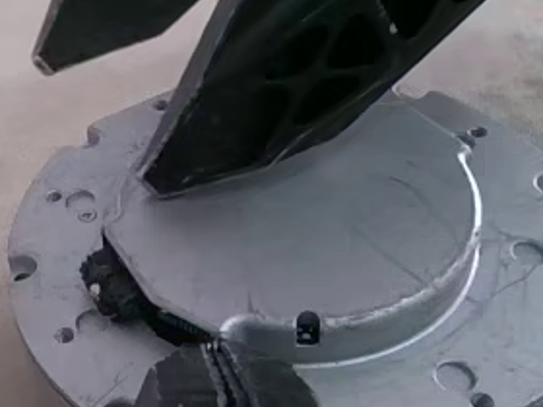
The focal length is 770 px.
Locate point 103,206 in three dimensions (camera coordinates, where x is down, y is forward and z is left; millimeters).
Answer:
(0, 133, 29)

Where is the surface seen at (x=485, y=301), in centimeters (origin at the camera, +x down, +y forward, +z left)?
(1.5, 11.8, -3.1)

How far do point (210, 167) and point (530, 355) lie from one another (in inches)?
2.18

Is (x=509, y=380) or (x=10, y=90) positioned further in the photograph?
(x=10, y=90)

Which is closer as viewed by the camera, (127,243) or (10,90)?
(127,243)

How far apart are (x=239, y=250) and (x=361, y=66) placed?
33 mm

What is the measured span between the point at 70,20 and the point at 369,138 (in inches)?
2.96

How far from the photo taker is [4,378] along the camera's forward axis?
0.466 feet

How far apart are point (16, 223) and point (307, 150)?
0.05 meters

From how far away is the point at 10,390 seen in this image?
140 millimetres

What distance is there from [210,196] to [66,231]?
0.084 ft

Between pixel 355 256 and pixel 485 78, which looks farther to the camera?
pixel 485 78

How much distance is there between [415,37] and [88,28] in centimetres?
8.2

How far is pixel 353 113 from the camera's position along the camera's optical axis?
0.434ft

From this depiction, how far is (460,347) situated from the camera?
112 millimetres

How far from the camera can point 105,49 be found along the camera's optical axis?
177 millimetres

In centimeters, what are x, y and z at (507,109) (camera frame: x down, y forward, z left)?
(-2.4, 21.7, -6.0)

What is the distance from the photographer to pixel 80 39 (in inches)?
6.83

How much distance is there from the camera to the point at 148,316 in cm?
11.5

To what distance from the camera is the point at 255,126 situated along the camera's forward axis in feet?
0.41

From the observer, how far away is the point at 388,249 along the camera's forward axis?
0.12m
